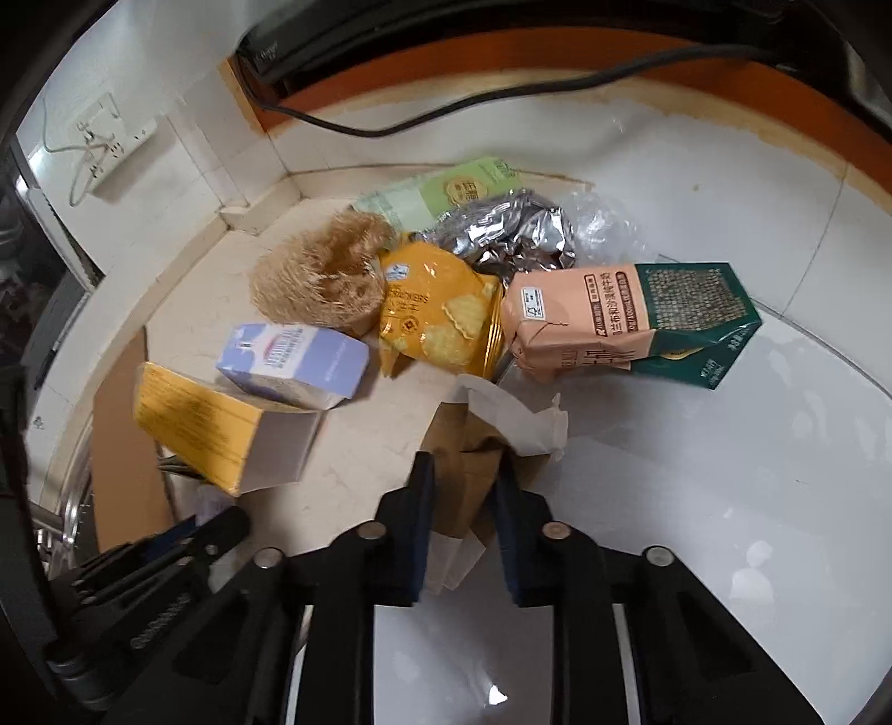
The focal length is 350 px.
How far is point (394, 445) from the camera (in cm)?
15.8
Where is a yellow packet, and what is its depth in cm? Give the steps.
Pixel: (441, 308)
Opposite edges: (441, 249), (441, 367)
Span in the image = 367 - 249 = 118 px
Actual span ≈ 5.0 cm
Distance = focal length · actual span / span in the image = 350 · 5.0 / 118 = 14.8 cm
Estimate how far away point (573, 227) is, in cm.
13.7
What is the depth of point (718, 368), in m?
0.120
